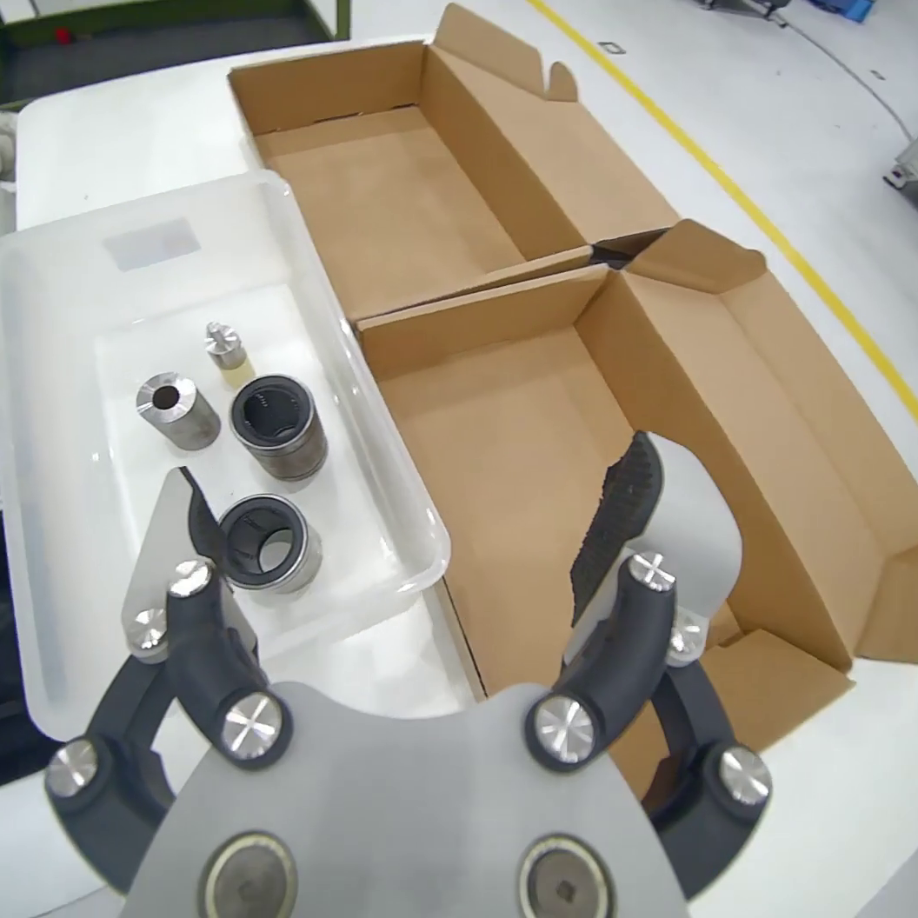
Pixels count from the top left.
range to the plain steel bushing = 26.4 cm
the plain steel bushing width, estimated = 3.6 cm
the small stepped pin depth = 28.9 cm
